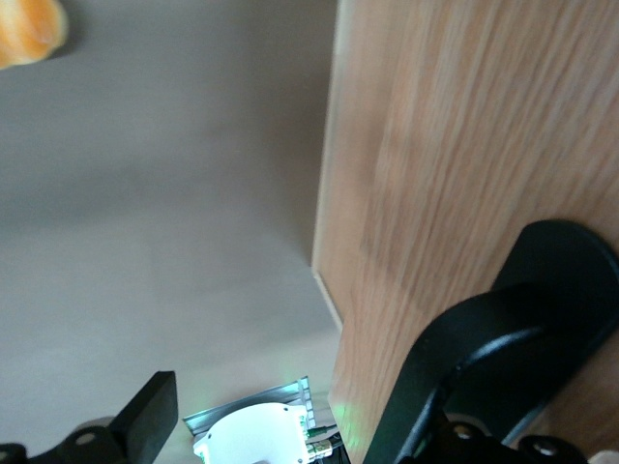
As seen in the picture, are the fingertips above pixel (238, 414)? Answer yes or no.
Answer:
Yes.
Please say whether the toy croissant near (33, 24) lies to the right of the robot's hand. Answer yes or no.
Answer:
No.
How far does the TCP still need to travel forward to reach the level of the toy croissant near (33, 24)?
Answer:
3.1 inches.
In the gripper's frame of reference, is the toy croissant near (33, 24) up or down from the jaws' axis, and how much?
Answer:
6.4 inches up.
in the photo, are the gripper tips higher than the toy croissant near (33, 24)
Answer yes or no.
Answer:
No.
